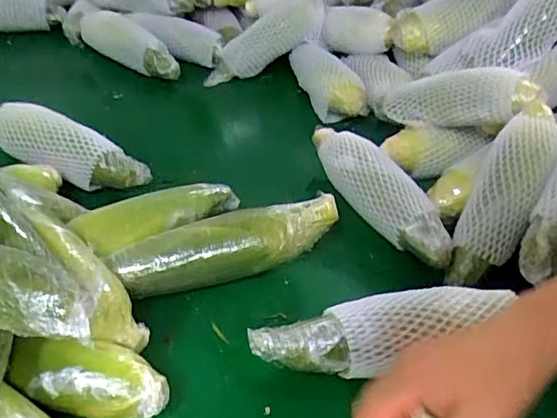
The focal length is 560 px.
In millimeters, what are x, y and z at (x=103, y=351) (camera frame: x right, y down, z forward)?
(-148, 121, 467)

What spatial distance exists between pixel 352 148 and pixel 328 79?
0.210 metres

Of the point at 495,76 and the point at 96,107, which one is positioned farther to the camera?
the point at 96,107

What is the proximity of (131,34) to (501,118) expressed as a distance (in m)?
0.656

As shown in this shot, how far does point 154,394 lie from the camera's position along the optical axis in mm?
452

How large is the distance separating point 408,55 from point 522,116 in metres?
0.287

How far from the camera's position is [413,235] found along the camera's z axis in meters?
0.629

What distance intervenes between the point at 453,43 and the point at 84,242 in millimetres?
616

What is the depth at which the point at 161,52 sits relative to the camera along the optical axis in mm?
983

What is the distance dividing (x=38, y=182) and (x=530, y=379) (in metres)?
0.550

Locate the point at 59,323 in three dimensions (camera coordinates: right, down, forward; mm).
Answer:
(-148, 78, 372)

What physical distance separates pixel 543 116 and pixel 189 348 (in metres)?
0.476

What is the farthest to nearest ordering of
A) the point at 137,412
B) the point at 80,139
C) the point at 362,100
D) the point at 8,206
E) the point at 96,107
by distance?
the point at 96,107, the point at 362,100, the point at 80,139, the point at 8,206, the point at 137,412

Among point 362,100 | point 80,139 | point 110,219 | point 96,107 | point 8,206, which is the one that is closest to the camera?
point 8,206

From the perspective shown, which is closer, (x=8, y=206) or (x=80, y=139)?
(x=8, y=206)

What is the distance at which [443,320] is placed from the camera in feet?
1.648

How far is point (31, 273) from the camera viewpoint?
1.254ft

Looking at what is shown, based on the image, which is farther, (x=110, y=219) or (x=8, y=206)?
(x=110, y=219)

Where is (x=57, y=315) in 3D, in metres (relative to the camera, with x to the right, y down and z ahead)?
(-0.150, 0.072, 0.373)

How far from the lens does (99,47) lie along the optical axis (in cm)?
102.2

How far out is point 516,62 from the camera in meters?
0.759

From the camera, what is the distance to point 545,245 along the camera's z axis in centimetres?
56.9

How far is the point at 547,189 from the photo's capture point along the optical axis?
1.943 feet
